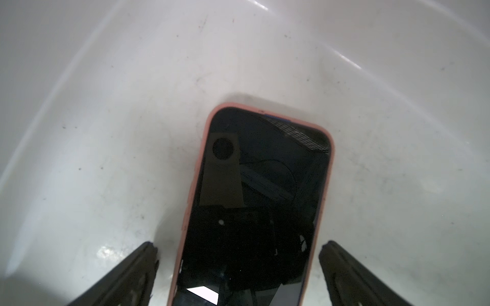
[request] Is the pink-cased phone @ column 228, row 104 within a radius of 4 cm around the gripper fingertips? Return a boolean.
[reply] false
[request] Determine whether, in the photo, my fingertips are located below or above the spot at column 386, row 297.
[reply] above
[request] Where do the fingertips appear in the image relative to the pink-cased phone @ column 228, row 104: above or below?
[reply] below
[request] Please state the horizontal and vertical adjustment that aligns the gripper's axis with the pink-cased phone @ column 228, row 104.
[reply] 0.8 cm to the left, then 6.7 cm up
